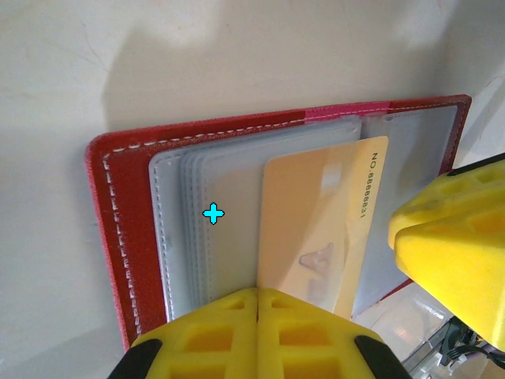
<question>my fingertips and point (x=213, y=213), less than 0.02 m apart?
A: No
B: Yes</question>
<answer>A</answer>
